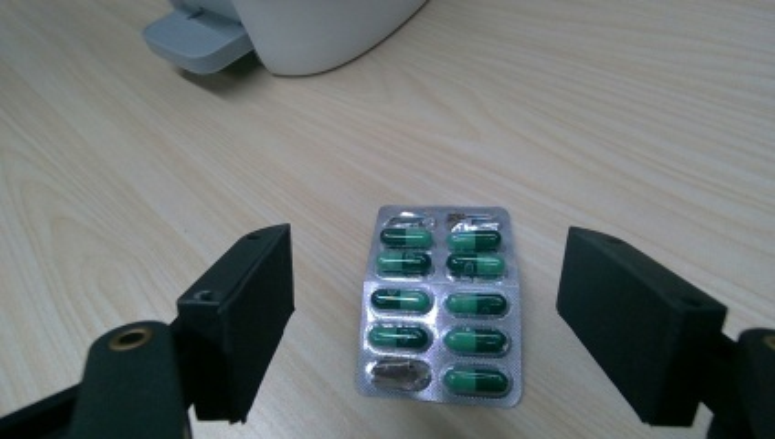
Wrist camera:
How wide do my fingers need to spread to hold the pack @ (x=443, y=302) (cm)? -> Around 5.5 cm
